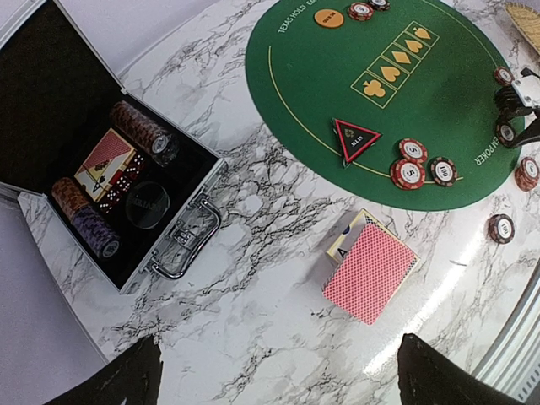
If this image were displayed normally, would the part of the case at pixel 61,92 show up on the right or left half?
left
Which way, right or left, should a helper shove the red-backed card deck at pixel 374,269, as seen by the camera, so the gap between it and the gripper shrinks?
left
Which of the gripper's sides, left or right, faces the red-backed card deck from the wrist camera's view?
right
